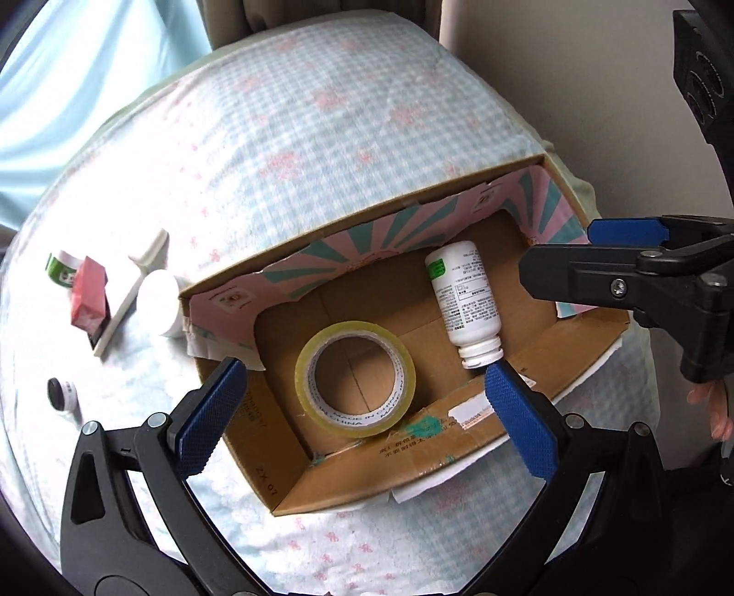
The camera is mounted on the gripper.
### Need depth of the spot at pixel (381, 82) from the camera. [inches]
13.4 inches

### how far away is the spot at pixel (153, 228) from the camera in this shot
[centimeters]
27.7 centimeters

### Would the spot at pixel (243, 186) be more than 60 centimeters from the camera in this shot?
no

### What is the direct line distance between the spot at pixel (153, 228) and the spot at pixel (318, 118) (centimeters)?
25.4 centimeters

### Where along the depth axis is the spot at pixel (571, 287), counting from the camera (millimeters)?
72 millimeters

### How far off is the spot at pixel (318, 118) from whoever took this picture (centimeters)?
31.9 centimeters

